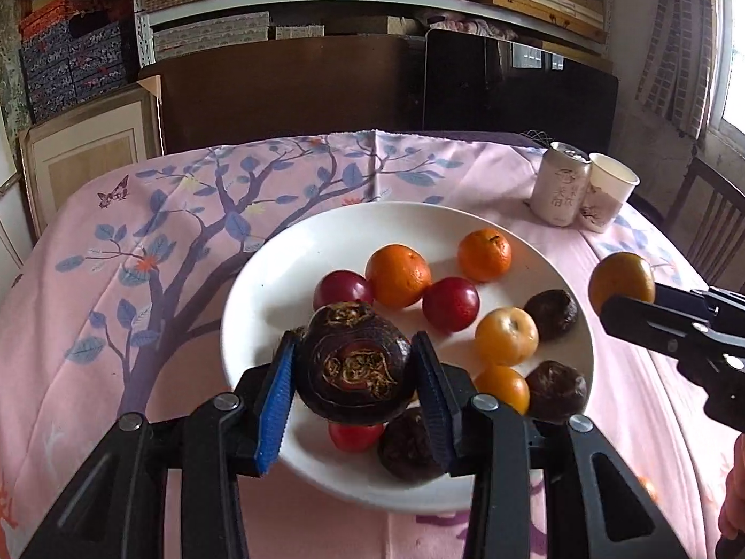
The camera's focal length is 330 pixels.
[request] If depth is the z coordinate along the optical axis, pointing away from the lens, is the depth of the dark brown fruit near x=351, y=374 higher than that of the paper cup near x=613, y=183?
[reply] no
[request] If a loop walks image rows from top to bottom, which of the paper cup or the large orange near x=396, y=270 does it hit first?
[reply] the paper cup
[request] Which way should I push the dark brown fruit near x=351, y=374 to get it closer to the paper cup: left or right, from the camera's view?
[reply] right
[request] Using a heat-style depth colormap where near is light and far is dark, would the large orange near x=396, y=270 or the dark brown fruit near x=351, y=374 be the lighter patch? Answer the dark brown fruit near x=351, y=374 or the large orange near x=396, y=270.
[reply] the dark brown fruit
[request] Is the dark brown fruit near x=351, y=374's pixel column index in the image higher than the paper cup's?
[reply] no
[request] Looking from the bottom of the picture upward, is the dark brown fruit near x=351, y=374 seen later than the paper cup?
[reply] no
